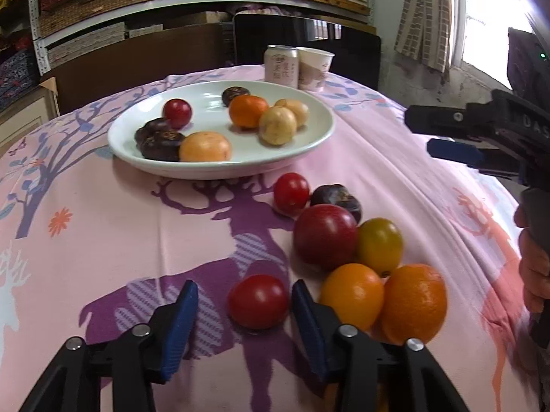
If this photo were flipped top-to-bottom, on which side would the white plate at 125,129 appear, left or right? Answer: left
Going straight to the small red tomato at 258,301 from the yellow-green fruit at 380,246, does the wrist move toward the image's left or right side? Answer: left
